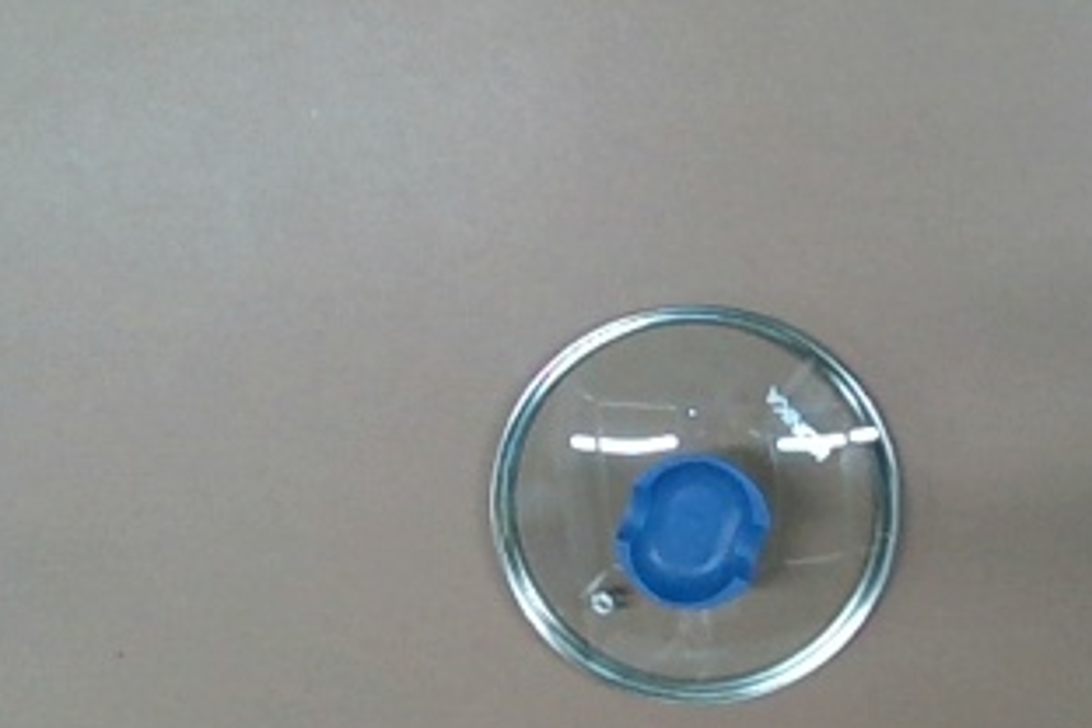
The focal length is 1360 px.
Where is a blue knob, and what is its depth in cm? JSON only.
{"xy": [694, 526], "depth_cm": 52.4}
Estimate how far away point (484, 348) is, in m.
0.581
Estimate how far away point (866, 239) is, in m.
0.564
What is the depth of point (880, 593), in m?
0.579
